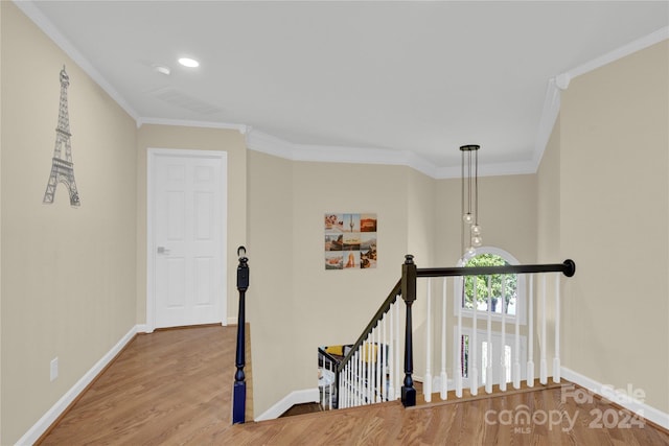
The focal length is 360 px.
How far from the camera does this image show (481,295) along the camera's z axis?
306 inches

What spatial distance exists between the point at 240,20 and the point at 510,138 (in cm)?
419

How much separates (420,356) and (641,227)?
4621 mm

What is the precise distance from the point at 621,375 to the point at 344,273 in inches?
152

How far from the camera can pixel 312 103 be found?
381 centimetres

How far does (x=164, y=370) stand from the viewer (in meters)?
3.16

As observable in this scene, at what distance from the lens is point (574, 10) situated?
2.18 m

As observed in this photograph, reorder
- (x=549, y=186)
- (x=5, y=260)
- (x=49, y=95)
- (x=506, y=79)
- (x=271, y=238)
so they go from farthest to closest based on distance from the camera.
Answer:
(x=271, y=238)
(x=549, y=186)
(x=506, y=79)
(x=49, y=95)
(x=5, y=260)

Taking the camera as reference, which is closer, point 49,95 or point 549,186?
point 49,95

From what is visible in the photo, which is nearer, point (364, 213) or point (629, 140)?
point (629, 140)

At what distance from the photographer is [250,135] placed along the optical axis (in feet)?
15.7

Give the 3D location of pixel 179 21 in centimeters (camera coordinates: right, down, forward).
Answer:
(-100, -129, 231)

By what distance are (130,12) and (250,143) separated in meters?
2.62

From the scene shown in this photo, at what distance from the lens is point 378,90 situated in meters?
3.43

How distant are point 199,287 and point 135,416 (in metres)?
2.04

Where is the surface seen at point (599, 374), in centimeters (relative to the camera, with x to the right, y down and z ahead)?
(195, 112, 265)

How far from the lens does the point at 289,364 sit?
5.46 m

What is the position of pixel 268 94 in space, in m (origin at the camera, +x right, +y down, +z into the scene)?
(-0.65, -1.27, 3.55)

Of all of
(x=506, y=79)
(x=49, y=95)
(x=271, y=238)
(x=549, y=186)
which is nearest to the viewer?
(x=49, y=95)

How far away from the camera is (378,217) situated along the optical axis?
6051 millimetres

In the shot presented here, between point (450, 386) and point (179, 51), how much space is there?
7.07 meters

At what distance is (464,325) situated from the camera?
6.93 metres
